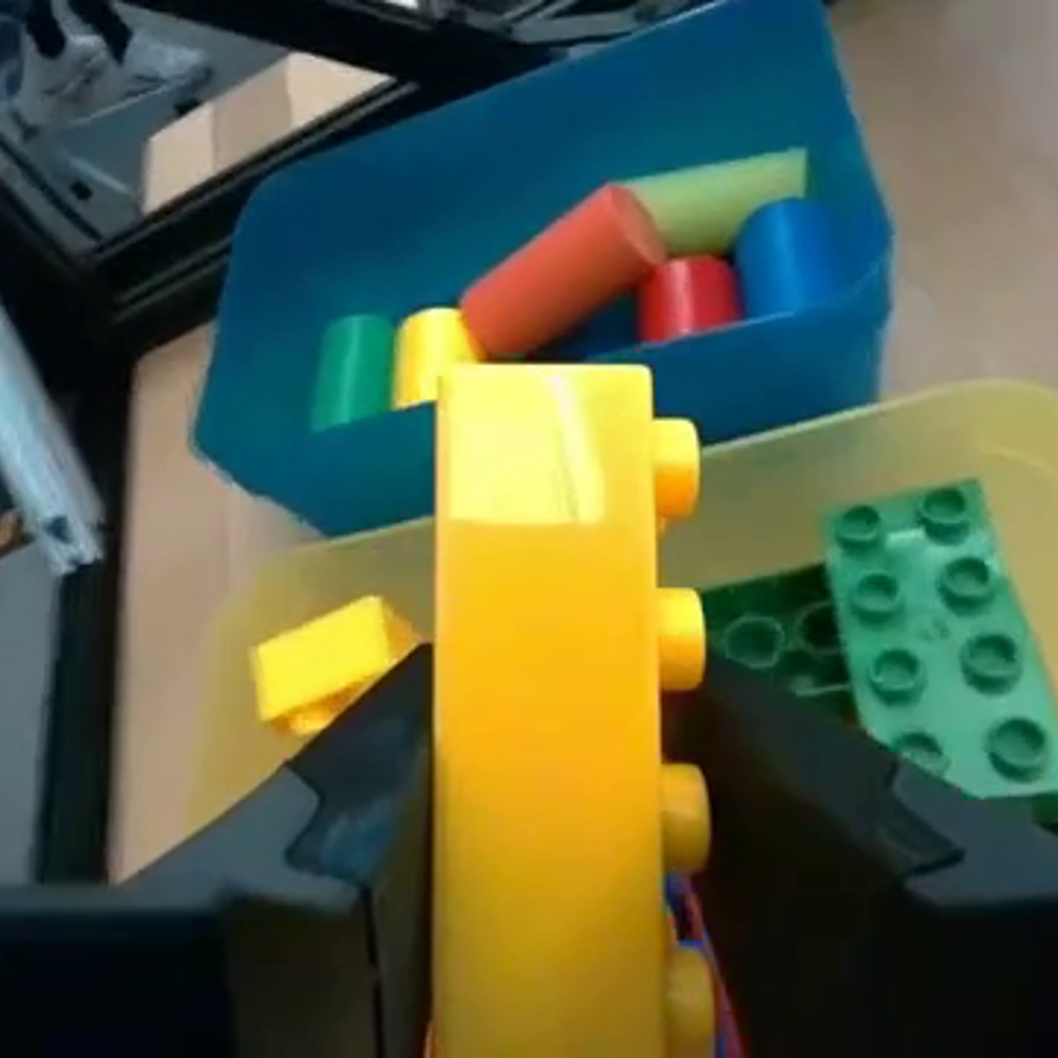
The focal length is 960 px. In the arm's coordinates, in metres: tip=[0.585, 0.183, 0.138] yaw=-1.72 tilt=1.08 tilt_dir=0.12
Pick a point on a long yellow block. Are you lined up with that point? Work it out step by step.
Long yellow block: at (539, 559)
Going straight down, the gripper lands at: (562, 690)
Error right in the image ≈ 0.009 m (measured parallel to the ground, though from here the point appears left of the landing spot)
Error up in the image ≈ -0.003 m
Image right, in the arm's axes = (cos(yaw), sin(yaw)) = (cos(-1.72), sin(-1.72)) = (-0.149, -0.989)
Image up, in the arm's axes = (-sin(yaw), cos(yaw)) = (0.989, -0.149)
Move = error right × image right + error up × image up = 0.009 × (-0.149, -0.989) + (-0.003) × (0.989, -0.149) = (-0.004, -0.008) m
Goal = tip + move = (0.585, 0.183) + (-0.004, -0.008) = (0.581, 0.175) m
Distance to move = √((-0.004)² + (-0.008)²) = 0.009 m
Lined up (within 0.02 m)? 0.009 < 0.02, so yes
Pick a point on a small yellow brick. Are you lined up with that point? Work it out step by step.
Small yellow brick: at (321, 653)
Going straight down, the gripper lands at: (562, 690)
Error right in the image ≈ -0.077 m
Error up in the image ≈ 0.053 m
Image right, in the arm's axes = (cos(yaw), sin(yaw)) = (cos(-1.72), sin(-1.72)) = (-0.149, -0.989)
Image up, in the arm's axes = (-sin(yaw), cos(yaw)) = (0.989, -0.149)
Move = error right × image right + error up × image up = -0.077 × (-0.149, -0.989) + 0.053 × (0.989, -0.149) = (0.064, 0.068) m
Goal = tip + move = (0.585, 0.183) + (0.064, 0.068) = (0.649, 0.251) m
Distance to move = √(0.064² + 0.068²) = 0.093 m
Lined up (within 0.02 m)? 0.093 ≥ 0.02, so no
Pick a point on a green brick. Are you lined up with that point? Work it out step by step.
Green brick: at (941, 636)
Going straight down, the gripper lands at: (562, 690)
Error right in the image ≈ 0.044 m
Error up in the image ≈ 0.041 m
Image right, in the arm's axes = (cos(yaw), sin(yaw)) = (cos(-1.72), sin(-1.72)) = (-0.149, -0.989)
Image up, in the arm's axes = (-sin(yaw), cos(yaw)) = (0.989, -0.149)
Move = error right × image right + error up × image up = 0.044 × (-0.149, -0.989) + 0.041 × (0.989, -0.149) = (0.034, -0.050) m
Goal = tip + move = (0.585, 0.183) + (0.034, -0.050) = (0.619, 0.133) m
Distance to move = √(0.034² + (-0.050)²) = 0.060 m
Lined up (within 0.02 m)? 0.060 ≥ 0.02, so no
